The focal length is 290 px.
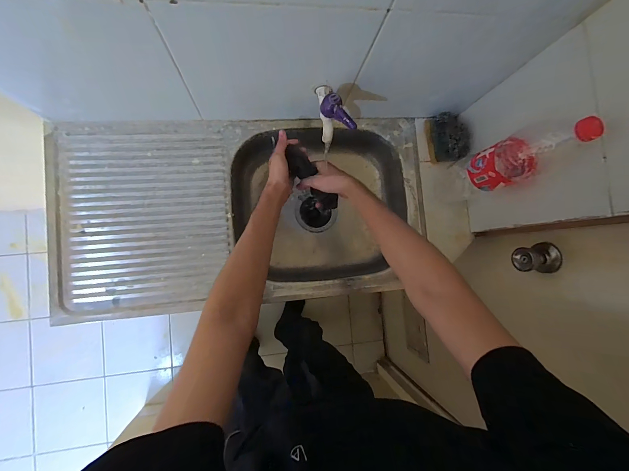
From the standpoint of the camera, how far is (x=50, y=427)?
1313 millimetres

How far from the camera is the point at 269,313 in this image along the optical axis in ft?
4.678

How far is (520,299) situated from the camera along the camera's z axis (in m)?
0.726

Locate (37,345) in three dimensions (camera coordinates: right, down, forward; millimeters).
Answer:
(-1306, 518, 1353)

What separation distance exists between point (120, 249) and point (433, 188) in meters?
0.706

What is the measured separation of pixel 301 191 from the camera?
770mm

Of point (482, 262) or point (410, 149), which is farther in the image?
point (482, 262)

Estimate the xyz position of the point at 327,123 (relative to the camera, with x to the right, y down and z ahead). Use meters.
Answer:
(0.024, -0.208, 0.536)

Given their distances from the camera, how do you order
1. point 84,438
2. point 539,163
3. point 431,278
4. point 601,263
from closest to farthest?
point 431,278 < point 539,163 < point 601,263 < point 84,438

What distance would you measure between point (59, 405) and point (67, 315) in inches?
47.62

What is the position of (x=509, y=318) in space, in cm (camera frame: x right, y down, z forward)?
(51.1, 21.7, 75.5)

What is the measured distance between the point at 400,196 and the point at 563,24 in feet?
1.305

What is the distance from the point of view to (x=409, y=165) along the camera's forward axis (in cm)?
69.4

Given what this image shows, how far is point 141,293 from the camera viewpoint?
23.16 inches

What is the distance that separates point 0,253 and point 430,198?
1860mm

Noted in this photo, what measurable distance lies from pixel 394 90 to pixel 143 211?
583 millimetres

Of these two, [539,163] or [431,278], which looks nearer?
[431,278]

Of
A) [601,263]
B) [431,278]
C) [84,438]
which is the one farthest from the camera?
[84,438]

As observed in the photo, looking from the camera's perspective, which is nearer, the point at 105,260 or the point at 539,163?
the point at 539,163

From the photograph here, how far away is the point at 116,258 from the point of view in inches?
23.30

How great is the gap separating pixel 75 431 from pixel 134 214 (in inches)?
53.47

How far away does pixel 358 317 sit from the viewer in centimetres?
152.2

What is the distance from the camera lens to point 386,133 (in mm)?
700
